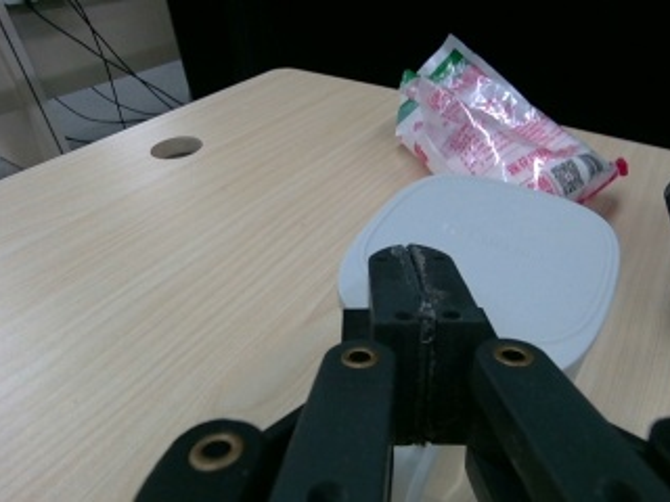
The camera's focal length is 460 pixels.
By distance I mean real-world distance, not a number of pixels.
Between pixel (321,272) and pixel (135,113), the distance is 1.63m.
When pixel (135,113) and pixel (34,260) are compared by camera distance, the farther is pixel (135,113).
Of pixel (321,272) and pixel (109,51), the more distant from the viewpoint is pixel (109,51).
